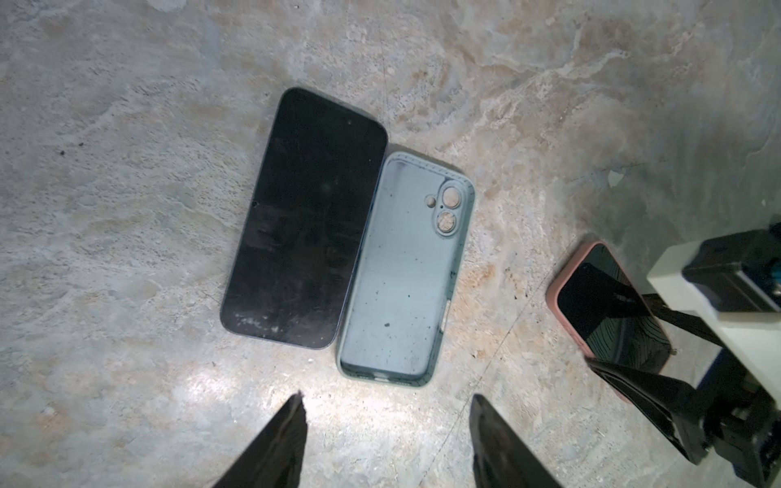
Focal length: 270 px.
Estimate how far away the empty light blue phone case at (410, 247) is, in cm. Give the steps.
Real size ≈ 15.5 cm
Endpoints: (378, 381), (433, 159)
Apparent size = √((433 − 378)² + (381 − 159)²) = 229 px
Distance = focal length × real size / apparent size = 270 × 15.5 / 229 = 18.3 cm
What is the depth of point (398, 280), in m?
0.200
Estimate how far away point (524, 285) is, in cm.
23.3
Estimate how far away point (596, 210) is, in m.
0.253
